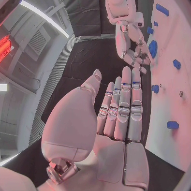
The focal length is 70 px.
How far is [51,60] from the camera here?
154.5 cm

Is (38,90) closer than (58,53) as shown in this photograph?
Yes

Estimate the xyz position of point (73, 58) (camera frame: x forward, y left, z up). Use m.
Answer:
(1.193, 0.428, 0.602)

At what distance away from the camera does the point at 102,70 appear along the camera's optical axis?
2.855 feet

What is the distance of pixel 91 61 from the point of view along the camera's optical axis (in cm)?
99.5

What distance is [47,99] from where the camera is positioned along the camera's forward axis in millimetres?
1141

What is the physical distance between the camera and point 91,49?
108.7cm

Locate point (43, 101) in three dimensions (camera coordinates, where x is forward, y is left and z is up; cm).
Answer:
(117.7, 116.0, -10.3)

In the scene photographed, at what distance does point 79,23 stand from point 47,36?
4.323 ft

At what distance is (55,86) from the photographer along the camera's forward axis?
3.858ft

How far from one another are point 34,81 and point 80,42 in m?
1.548

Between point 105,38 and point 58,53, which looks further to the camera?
point 58,53

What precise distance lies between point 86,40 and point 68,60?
0.531 meters

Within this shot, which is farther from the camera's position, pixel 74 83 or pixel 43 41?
pixel 43 41

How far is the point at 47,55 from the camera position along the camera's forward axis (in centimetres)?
152.3

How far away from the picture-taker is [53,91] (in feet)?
3.786

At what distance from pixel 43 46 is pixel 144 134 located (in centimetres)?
251.3

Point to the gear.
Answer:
[152,49]
